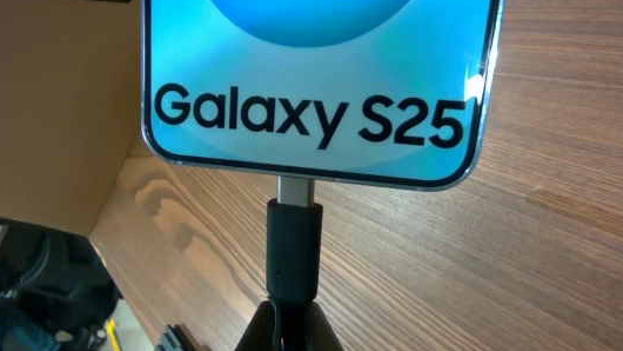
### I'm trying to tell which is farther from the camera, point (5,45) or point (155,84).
point (5,45)

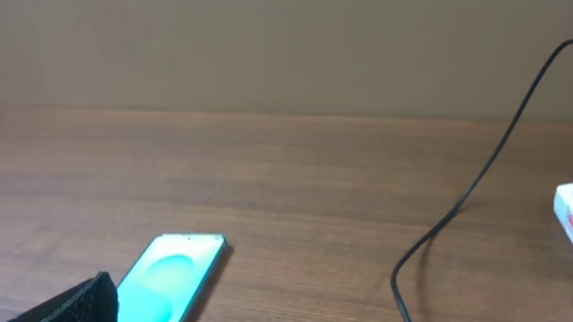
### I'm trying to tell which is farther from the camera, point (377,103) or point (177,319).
point (377,103)

